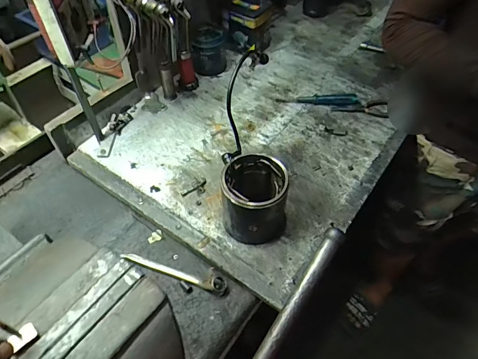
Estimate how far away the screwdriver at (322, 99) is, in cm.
89.0
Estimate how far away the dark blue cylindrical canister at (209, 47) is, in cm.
97.0
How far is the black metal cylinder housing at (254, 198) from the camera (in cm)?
64.3
